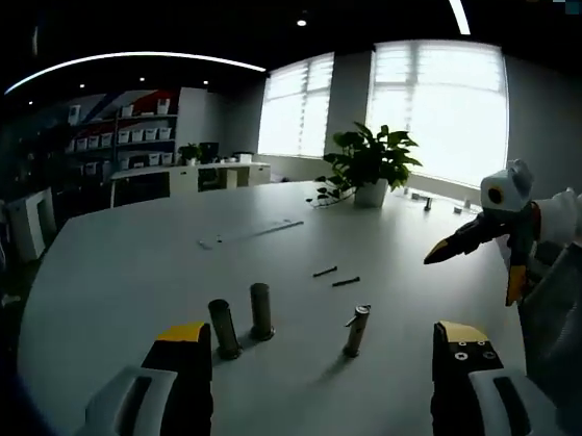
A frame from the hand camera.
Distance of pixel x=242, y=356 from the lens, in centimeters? 19.1 cm
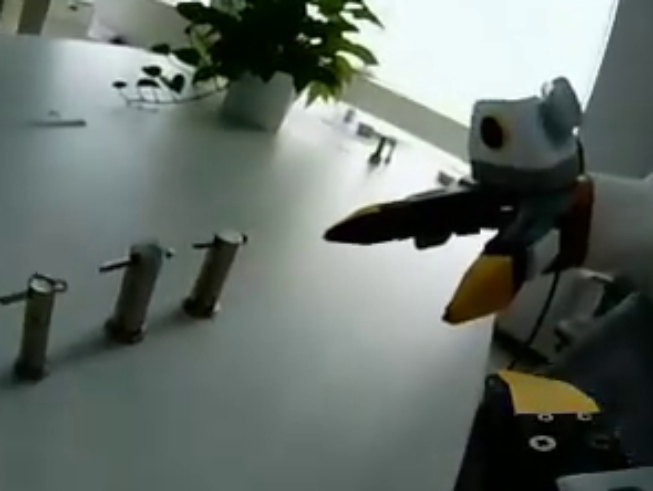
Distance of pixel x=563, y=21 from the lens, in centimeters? 202.6 cm
